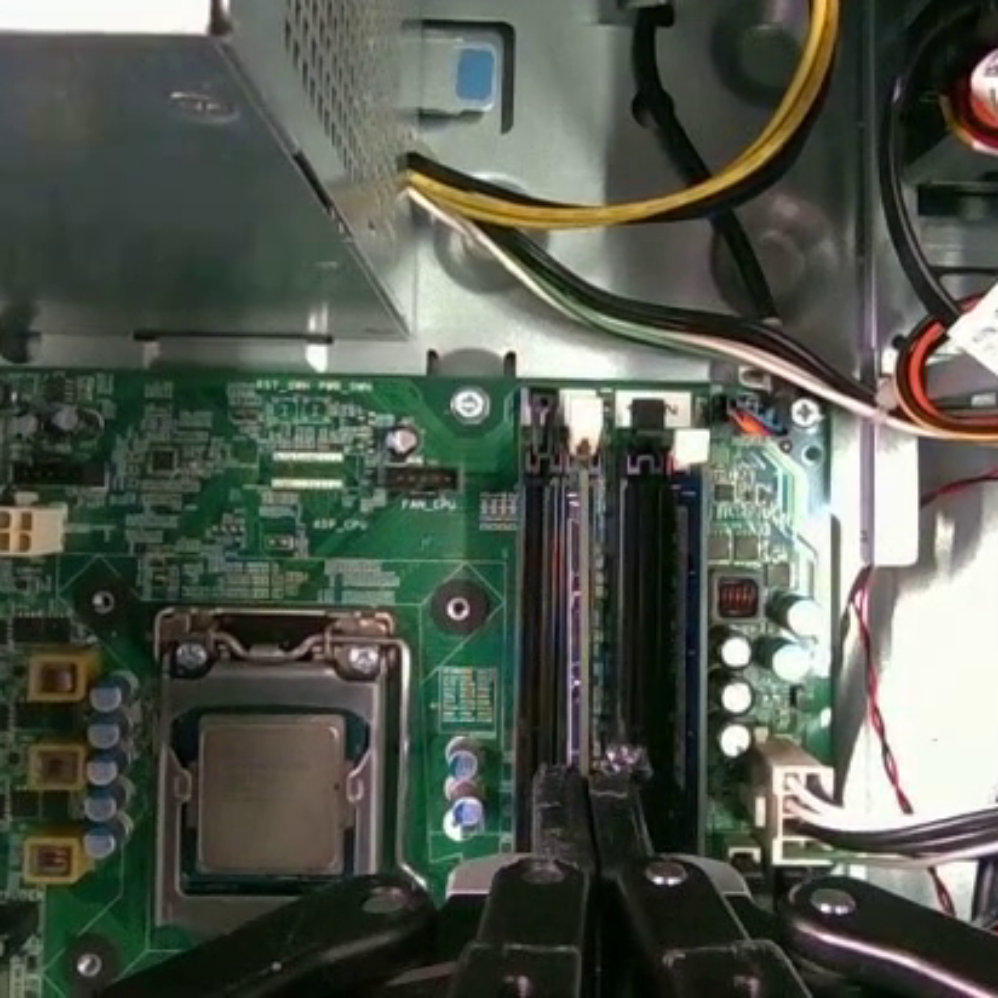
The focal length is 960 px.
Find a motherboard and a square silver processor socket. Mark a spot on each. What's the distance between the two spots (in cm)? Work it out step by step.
Motherboard: at (139, 657), depth ≈ 20.2 cm
Square silver processor socket: at (274, 810), depth ≈ 19.6 cm
Difference across the image ≈ 4.2 cm
Depth difference = 20.2 - 19.6 = 0.6 cm
Distance = √(difference across the image² + depth difference²) = √(4.2² + 0.6²) = 4.2 cm
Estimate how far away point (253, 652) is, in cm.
20.0
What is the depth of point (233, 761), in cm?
19.7
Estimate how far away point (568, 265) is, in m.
0.220
